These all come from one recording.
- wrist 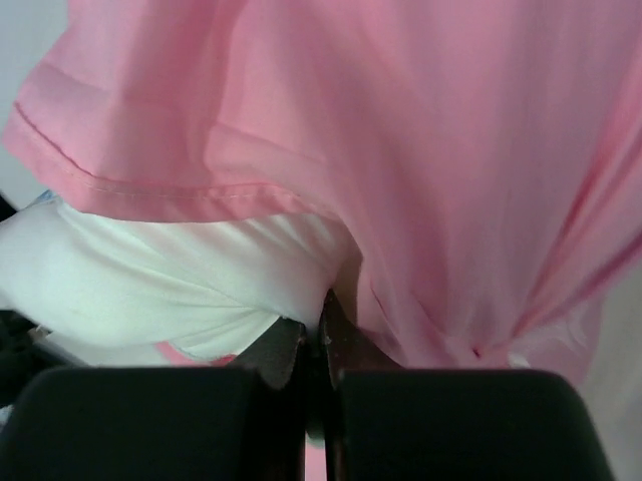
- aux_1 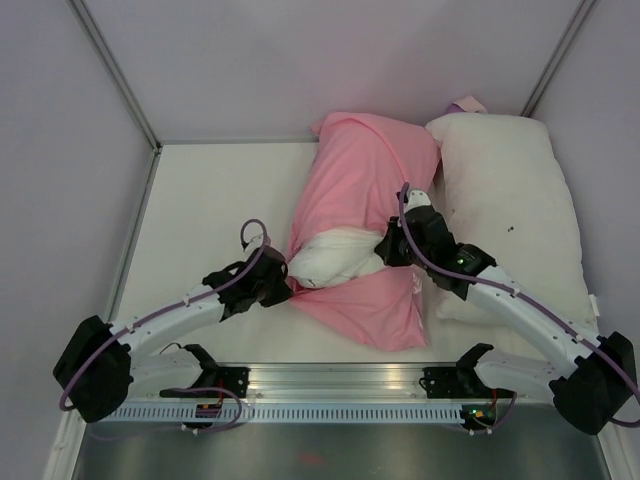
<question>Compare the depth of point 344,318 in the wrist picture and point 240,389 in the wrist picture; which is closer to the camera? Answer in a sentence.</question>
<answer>Of point 344,318 in the wrist picture and point 240,389 in the wrist picture, the one in front from the camera's view is point 240,389 in the wrist picture.</answer>
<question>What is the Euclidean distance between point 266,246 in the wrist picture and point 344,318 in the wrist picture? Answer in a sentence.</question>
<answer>Point 266,246 in the wrist picture and point 344,318 in the wrist picture sit about 67 mm from each other.</answer>
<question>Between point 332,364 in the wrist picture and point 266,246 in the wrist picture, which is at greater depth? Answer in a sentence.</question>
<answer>Looking at point 332,364 in the wrist picture and point 266,246 in the wrist picture, the one further back is point 266,246 in the wrist picture.</answer>
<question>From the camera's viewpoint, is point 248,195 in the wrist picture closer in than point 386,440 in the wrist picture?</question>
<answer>No</answer>
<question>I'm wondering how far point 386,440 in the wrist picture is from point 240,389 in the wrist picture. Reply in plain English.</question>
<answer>Straight-line distance, point 240,389 in the wrist picture to point 386,440 in the wrist picture: 14 mm.</answer>
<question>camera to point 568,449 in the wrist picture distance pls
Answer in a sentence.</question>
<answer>Measured from the camera, point 568,449 in the wrist picture is 29 mm away.</answer>
